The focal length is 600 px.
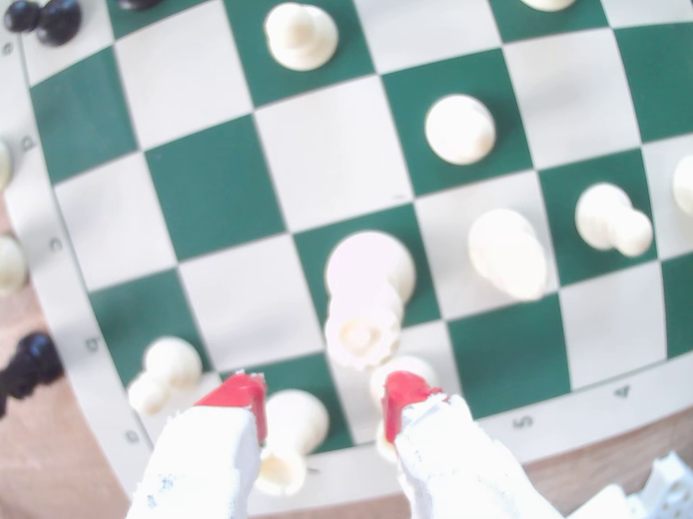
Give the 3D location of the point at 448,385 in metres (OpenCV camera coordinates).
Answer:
(0.033, 0.040, 0.184)

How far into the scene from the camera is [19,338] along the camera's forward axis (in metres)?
0.193

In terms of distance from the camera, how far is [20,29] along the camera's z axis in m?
0.138

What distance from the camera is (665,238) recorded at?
0.166 m

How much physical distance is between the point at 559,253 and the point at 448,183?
0.041m

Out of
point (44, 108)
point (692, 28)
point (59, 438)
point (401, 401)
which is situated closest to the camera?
point (401, 401)

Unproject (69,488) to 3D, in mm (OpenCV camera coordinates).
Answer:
(-117, 97, 210)

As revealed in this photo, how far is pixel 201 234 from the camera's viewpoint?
0.178 m

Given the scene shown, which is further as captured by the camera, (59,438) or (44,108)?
(59,438)

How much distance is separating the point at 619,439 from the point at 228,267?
0.491ft

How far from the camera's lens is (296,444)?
0.544 feet

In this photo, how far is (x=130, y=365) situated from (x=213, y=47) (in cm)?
11.0

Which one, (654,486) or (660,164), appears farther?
(654,486)

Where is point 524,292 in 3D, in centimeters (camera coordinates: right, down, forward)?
(4.2, 0.8, 13.4)

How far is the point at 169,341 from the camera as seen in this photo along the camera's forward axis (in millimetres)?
185

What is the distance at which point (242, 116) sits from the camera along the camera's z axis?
0.168 meters

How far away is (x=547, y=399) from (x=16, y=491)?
9.08 inches

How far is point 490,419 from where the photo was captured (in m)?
0.185

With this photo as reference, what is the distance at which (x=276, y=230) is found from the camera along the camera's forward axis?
0.176 m

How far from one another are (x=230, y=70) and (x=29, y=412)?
15.5 cm

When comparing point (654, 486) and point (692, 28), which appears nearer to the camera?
point (692, 28)

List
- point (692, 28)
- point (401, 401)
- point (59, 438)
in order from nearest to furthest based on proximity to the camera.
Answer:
point (401, 401), point (692, 28), point (59, 438)
